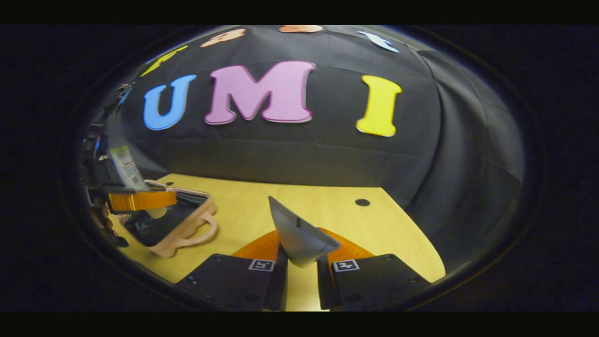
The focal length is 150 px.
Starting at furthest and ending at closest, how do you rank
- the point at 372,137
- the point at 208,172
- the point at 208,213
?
the point at 208,172, the point at 372,137, the point at 208,213

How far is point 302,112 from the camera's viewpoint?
448 millimetres

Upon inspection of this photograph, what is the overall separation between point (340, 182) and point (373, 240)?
12.71 inches

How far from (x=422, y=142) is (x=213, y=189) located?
3.190 feet

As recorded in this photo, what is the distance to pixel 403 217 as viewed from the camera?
421 millimetres

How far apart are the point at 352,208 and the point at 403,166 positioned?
0.353 metres

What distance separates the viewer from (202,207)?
0.333m

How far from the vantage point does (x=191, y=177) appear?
61.9 centimetres

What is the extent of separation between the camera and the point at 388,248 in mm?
294

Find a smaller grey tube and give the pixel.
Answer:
(299, 233)

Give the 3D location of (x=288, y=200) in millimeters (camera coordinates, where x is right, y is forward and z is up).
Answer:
(-40, 518, -114)

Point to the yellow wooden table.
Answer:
(328,206)

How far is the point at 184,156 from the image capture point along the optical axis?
0.522m

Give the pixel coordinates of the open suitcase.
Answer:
(178, 224)

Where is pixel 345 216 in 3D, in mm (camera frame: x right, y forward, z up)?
(145, 443, -158)

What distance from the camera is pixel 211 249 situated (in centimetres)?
26.4

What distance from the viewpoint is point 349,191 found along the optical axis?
598 mm

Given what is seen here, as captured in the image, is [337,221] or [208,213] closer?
[208,213]

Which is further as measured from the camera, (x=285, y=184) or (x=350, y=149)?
(x=285, y=184)

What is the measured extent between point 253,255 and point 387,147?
0.609 meters
